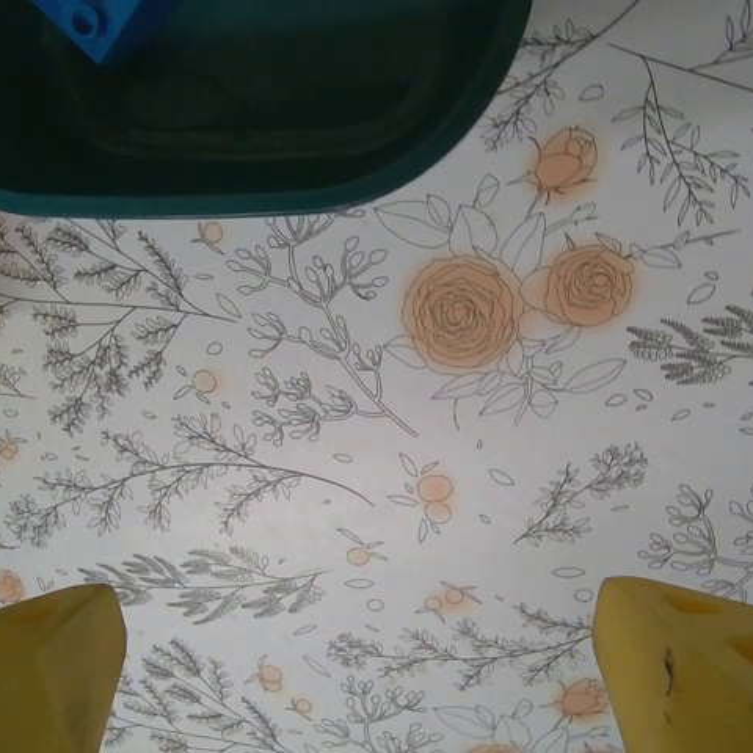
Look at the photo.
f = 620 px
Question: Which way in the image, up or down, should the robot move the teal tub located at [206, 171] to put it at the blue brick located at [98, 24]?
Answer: up

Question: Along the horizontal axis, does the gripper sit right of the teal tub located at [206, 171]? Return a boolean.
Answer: True

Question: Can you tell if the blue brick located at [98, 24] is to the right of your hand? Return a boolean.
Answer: False

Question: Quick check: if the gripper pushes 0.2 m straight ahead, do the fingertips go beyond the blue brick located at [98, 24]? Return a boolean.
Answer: True

